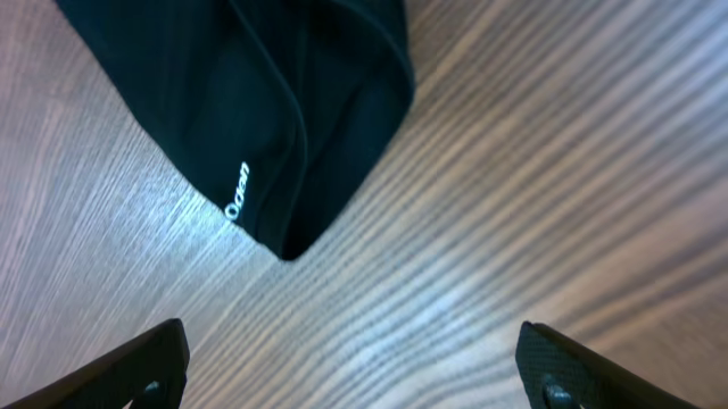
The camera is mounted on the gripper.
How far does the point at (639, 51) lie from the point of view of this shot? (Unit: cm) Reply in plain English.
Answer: The range from the camera to the point at (639, 51) is 12.3 cm.
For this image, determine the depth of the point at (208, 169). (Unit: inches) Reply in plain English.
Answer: From the lens, the point at (208, 169) is about 6.7 in away.
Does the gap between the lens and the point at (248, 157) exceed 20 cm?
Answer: no
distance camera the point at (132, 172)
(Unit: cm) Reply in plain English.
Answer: The estimated depth of the point at (132, 172) from the camera is 18.5 cm.
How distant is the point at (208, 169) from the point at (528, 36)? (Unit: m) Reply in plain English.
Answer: Taking depth into account, the point at (528, 36) and the point at (208, 169) are 0.142 m apart.
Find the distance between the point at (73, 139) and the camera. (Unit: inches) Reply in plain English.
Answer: Relative to the camera, the point at (73, 139) sits at a depth of 7.2 in.
